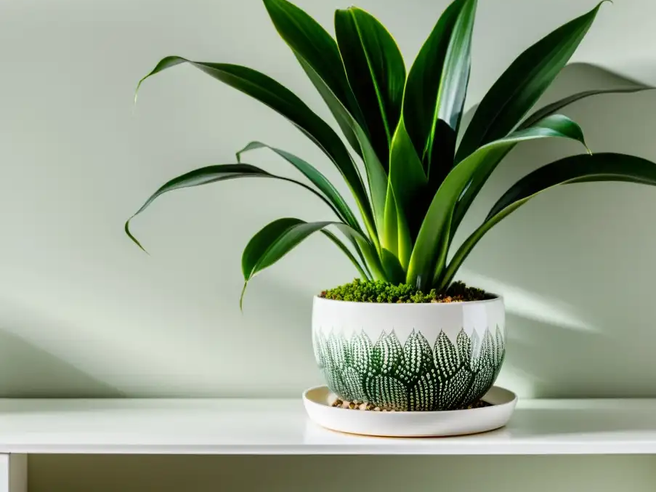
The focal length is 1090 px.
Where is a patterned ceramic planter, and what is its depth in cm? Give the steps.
Location: (409, 351)
Edge pixels: (314, 348), (503, 355)
Size in the image = √((503 − 314)² + (355 − 348)²) = 189 px
Real size ≈ 15.3 cm
Distance = focal length × real size / size in the image = 1090 × 15.3 / 189 = 88.2 cm
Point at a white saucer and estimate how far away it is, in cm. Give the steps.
Location: (410, 418)
Edge pixels: (308, 416), (510, 417)
Size in the image = √((510 − 308)² + (417 − 416)²) = 202 px
Real size ≈ 16.5 cm
Distance = focal length × real size / size in the image = 1090 × 16.5 / 202 = 89.0 cm
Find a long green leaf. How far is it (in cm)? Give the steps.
Location: (568, 175)
Edge pixels: (443, 275), (651, 161)
Size in the image = √((651 − 443)² + (275 − 161)²) = 237 px
Real size ≈ 20.1 cm
Distance = focal length × real size / size in the image = 1090 × 20.1 / 237 = 92.4 cm
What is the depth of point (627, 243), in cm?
106.5
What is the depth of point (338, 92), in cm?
92.8
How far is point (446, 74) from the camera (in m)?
0.946
